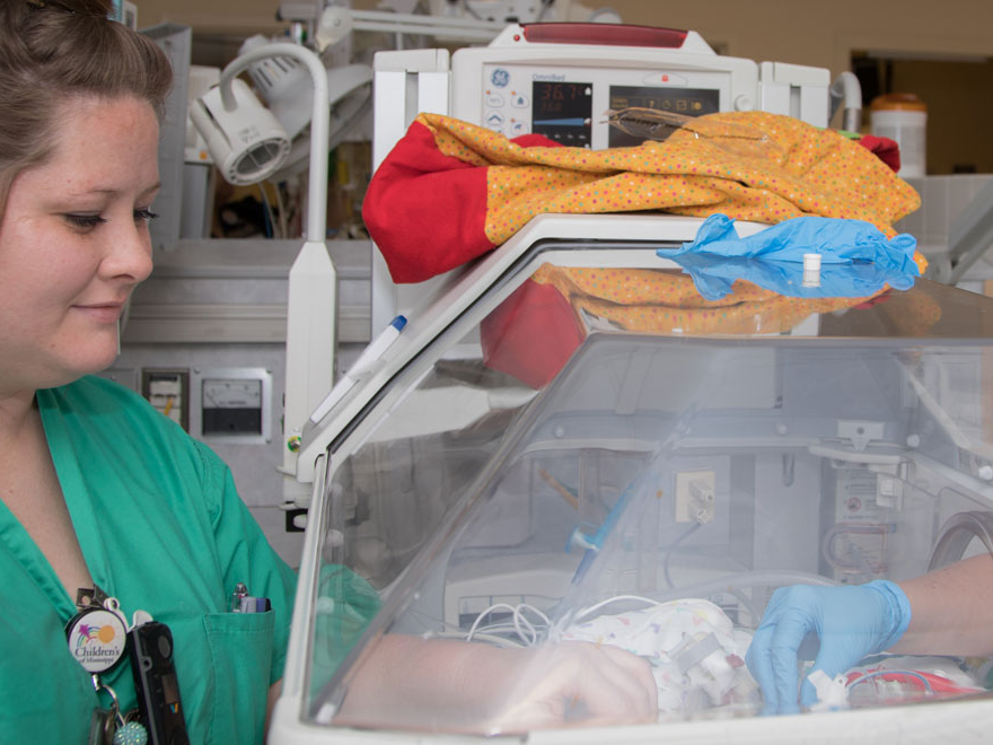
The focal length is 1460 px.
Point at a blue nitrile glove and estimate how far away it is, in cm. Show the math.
Pixel: (788, 252)
Edges: (660, 254), (917, 264)
Size in pixels = √((917 - 660)² + (264 - 254)²) = 257 px
Actual size ≈ 19.7 cm
Distance from the camera = focal length × actual size / size in pixels = 1460 × 19.7 / 257 = 111.9 cm
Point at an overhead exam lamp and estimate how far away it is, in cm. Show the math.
Pixel: (310, 259)
Edges: (257, 47), (307, 493)
Size in pixels = √((307 - 257)² + (493 - 47)²) = 449 px
Actual size ≈ 39.8 cm
Distance from the camera = focal length × actual size / size in pixels = 1460 × 39.8 / 449 = 129.4 cm
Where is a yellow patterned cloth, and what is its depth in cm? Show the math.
Pixel: (683, 173)
Edges: (439, 149), (917, 198)
Size in pixels = √((917 - 439)² + (198 - 149)²) = 481 px
Actual size ≈ 40.1 cm
Distance from the camera = focal length × actual size / size in pixels = 1460 × 40.1 / 481 = 121.7 cm
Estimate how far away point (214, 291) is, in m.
1.581
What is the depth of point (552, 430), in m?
0.847
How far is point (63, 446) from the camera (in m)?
0.892
